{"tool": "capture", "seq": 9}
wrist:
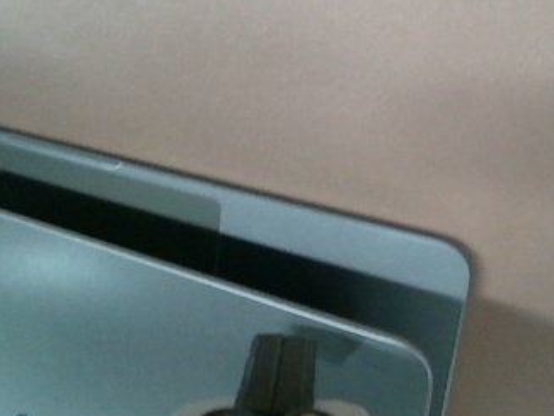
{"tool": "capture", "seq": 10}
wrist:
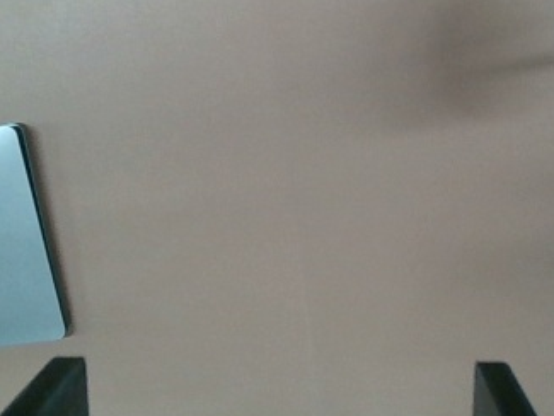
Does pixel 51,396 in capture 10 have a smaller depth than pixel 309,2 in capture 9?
Yes
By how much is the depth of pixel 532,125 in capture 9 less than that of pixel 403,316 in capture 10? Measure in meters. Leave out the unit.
0.454
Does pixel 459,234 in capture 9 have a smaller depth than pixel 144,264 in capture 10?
Yes
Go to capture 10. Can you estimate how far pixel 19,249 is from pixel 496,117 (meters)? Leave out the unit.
0.460
